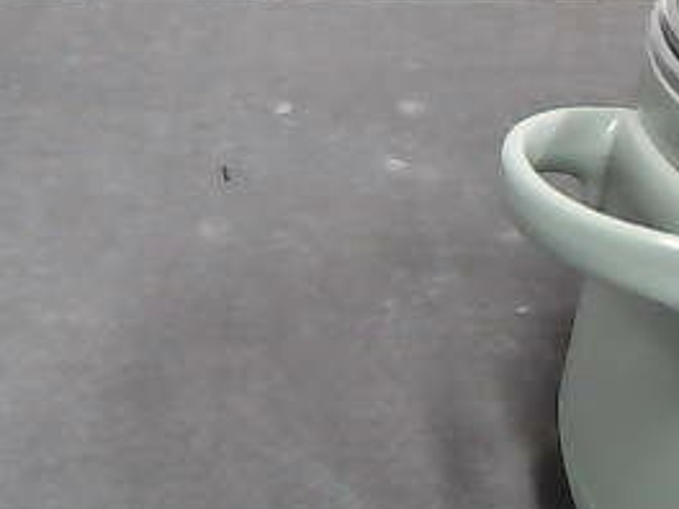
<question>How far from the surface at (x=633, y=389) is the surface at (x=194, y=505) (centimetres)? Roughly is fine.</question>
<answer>13</answer>
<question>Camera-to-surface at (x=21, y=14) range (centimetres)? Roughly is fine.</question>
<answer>70</answer>
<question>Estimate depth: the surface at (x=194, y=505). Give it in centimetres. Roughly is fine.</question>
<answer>31</answer>
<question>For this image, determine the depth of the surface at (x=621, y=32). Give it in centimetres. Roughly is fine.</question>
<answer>70</answer>
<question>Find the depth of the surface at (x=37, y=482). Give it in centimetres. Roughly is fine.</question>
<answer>32</answer>
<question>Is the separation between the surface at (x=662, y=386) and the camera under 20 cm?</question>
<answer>No</answer>
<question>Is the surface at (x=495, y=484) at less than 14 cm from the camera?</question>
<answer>No</answer>
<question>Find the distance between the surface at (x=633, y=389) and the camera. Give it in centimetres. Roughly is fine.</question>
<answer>25</answer>
